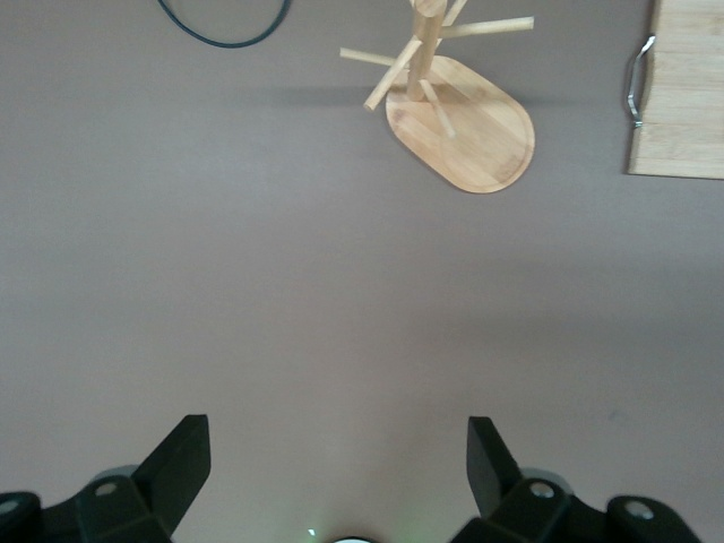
Q1. Find the distance between the cutting board at (x=684, y=92) and the camera.
(A) 27.3 centimetres
(B) 252.5 centimetres
(C) 57.4 centimetres
(D) 120.3 centimetres
A1. C

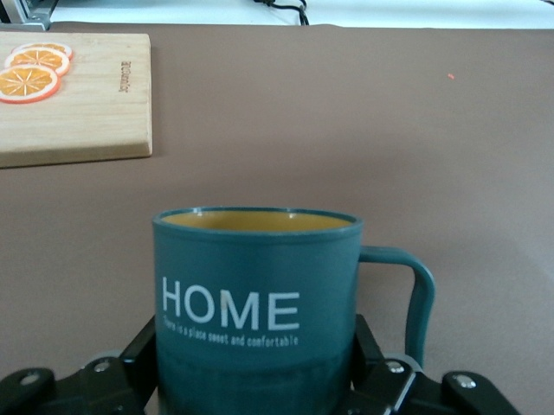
Q2. Find the distance between the cup at (x=255, y=295) and the camera.
(A) 8.9 centimetres
(B) 16.9 centimetres
A2. A

